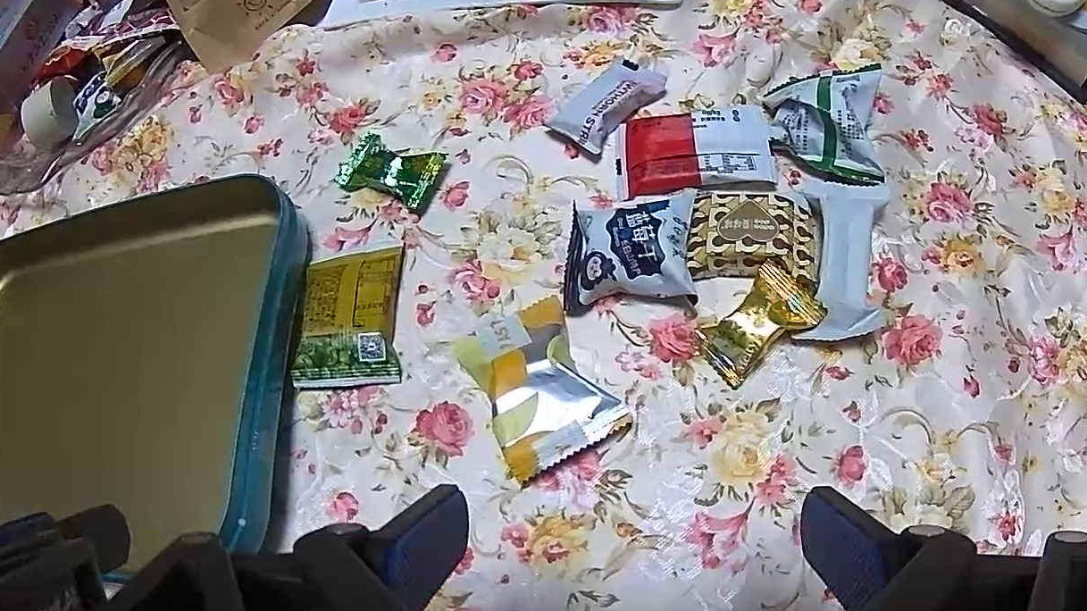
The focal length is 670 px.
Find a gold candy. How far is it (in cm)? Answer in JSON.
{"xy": [756, 322], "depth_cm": 27.7}
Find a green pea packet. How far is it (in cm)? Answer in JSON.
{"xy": [350, 315], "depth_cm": 28.6}
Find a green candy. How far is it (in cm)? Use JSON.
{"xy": [392, 168], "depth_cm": 31.6}
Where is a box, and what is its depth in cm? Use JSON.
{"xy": [1018, 12], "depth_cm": 35.0}
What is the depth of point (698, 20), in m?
0.358
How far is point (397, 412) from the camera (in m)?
0.282
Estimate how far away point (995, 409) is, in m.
0.266
